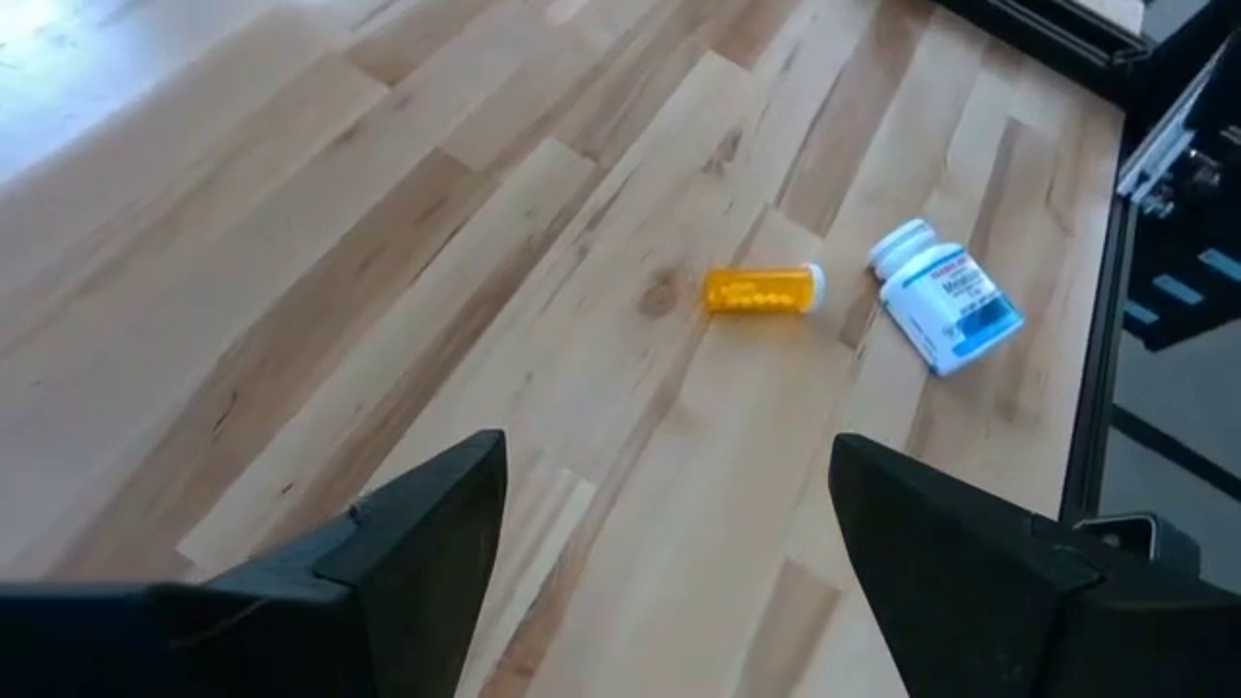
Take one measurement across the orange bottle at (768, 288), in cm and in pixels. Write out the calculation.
Physical span ≈ 6.5 cm
Edges: (704, 288), (823, 288)
Apparent span = 823 − 704 = 119 px
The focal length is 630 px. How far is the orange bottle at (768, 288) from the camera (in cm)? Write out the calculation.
Distance from the camera = focal length × physical span ÷ apparent span = 630 × 6.5 ÷ 119 = 34.4 cm
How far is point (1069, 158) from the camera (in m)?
0.48
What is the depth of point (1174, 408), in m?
1.51
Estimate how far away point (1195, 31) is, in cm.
46.8
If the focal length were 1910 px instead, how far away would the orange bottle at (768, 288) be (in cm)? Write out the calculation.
Distance from the camera = focal length × physical span ÷ apparent span = 1910 × 6.5 ÷ 119 = 104.3 cm
